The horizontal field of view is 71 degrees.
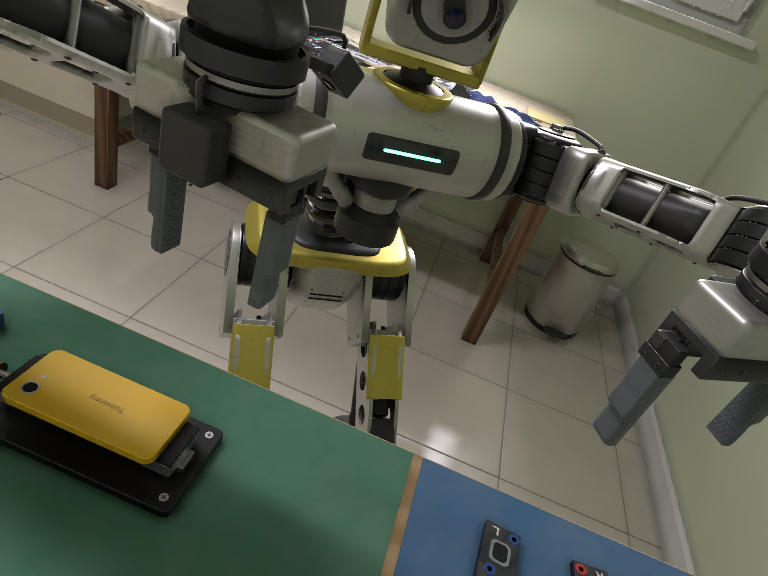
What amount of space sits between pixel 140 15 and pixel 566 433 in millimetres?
1737

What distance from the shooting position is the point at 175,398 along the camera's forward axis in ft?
1.571

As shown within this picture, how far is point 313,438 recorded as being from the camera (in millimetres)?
490

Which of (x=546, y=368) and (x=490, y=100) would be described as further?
(x=546, y=368)

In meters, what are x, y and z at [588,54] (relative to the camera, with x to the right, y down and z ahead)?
(0.826, -0.943, 2.157)

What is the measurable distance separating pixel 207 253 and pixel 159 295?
1.018 ft

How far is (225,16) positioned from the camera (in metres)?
0.260

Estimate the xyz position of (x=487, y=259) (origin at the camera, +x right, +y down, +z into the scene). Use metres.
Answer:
(0.505, -0.139, 2.607)

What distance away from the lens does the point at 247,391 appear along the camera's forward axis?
1.672 feet

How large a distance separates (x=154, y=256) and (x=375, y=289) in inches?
47.78

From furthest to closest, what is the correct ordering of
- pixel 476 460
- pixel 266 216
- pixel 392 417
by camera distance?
pixel 476 460 → pixel 392 417 → pixel 266 216

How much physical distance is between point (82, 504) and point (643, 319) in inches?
91.90

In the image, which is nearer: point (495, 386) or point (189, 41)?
point (189, 41)

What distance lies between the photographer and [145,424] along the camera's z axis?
0.407 m

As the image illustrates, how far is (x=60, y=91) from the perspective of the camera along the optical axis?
2231mm

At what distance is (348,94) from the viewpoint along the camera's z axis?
0.366 meters

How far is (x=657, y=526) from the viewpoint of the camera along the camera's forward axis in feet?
5.248

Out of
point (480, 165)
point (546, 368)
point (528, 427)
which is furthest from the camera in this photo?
point (546, 368)

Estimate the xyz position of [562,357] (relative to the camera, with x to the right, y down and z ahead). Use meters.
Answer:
(0.725, 0.282, 2.170)

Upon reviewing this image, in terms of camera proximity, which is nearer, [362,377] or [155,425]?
[155,425]

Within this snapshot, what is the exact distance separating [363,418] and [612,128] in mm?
1880

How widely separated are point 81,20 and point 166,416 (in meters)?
0.332

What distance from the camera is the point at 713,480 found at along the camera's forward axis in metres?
1.467
